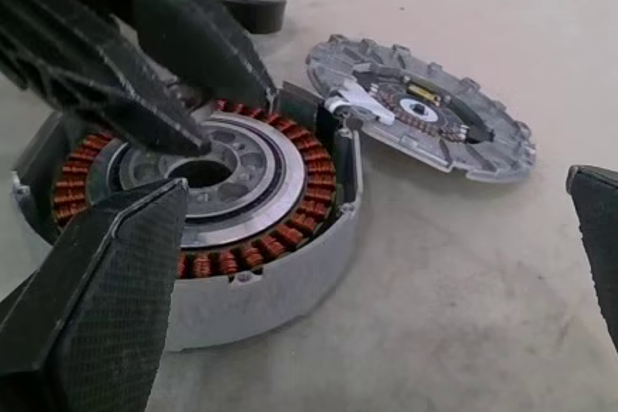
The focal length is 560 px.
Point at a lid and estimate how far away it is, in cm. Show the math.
Position in the image: (436, 116)
Edge pixels: (309, 53), (533, 162)
Size in pixels = sqrt((533 - 309)**2 + (162 - 53)**2) = 249 px
Physical size ~ 7.4 cm
Distance from the camera = focal length * physical size / size in pixels = 560 * 7.4 / 249 = 16.6 cm
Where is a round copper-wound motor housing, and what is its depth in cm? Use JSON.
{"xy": [268, 241], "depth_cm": 11.8}
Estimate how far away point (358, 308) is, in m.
0.130
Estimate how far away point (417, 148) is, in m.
0.147
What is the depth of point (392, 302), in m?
0.132
